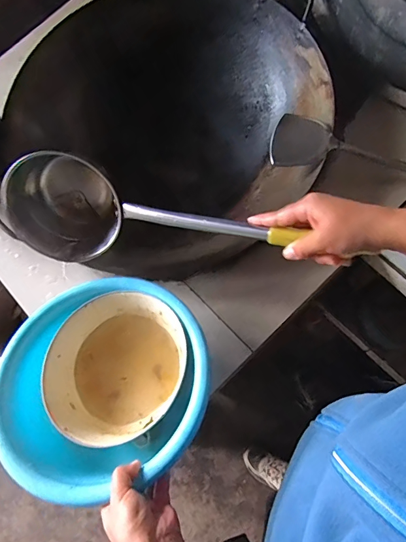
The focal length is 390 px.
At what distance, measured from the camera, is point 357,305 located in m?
1.079

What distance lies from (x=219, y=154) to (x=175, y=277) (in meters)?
0.300

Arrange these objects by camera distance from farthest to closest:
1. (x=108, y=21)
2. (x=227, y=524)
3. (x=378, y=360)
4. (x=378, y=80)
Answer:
(x=227, y=524)
(x=378, y=360)
(x=108, y=21)
(x=378, y=80)

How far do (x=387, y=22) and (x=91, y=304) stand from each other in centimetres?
62.5

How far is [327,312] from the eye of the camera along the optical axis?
1.096 m

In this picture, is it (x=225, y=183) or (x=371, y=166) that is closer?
(x=371, y=166)

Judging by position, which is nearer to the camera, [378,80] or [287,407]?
[378,80]

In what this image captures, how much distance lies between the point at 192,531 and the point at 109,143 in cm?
117.4

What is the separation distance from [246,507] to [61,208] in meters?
1.108

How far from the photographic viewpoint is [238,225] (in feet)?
1.524

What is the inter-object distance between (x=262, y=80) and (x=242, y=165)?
0.175m

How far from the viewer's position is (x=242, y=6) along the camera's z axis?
74.4cm

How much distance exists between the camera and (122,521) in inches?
14.75

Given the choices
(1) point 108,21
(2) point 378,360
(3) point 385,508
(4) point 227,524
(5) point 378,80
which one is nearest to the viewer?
(3) point 385,508

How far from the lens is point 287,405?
1.294 m

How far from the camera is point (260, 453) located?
126.9cm

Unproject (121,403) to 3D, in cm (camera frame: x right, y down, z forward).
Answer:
(-11.9, 19.3, 56.3)

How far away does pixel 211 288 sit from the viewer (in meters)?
0.643

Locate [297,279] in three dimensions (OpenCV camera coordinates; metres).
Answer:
(0.150, 0.014, 0.623)

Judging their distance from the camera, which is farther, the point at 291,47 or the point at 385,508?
the point at 291,47

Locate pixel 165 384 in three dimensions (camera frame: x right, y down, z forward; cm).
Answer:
(-5.5, 16.6, 56.3)

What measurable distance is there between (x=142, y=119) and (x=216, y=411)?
96.4cm

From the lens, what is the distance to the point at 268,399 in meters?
1.312
